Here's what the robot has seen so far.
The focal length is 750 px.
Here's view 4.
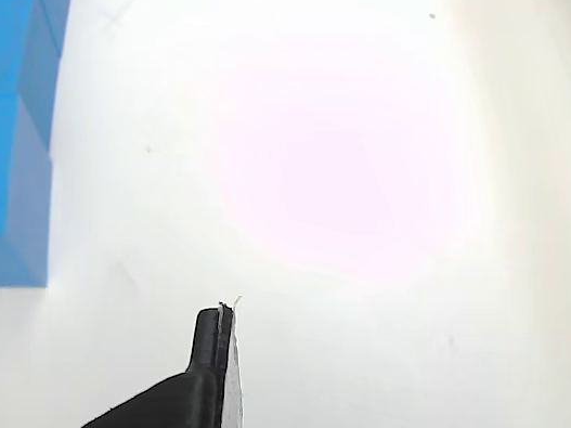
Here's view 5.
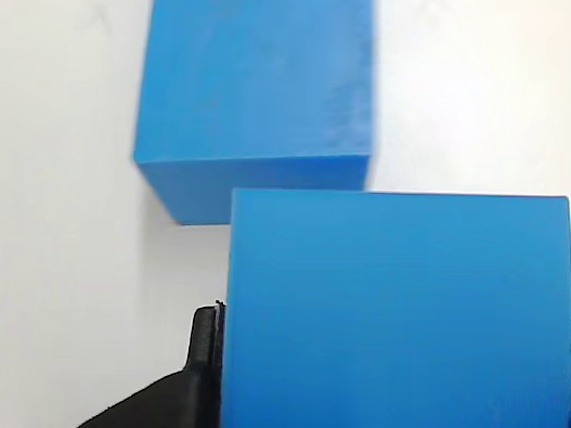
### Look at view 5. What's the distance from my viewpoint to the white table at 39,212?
~18.8 cm

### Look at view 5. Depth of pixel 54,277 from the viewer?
~18.3 cm

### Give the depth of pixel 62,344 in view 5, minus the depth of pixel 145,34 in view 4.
-11.9 cm

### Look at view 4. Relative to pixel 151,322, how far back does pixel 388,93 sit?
~4.0 cm

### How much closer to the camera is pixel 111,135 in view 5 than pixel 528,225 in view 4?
7.6 cm

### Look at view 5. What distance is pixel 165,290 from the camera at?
~18.1 cm

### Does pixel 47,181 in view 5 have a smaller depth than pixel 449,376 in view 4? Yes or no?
yes

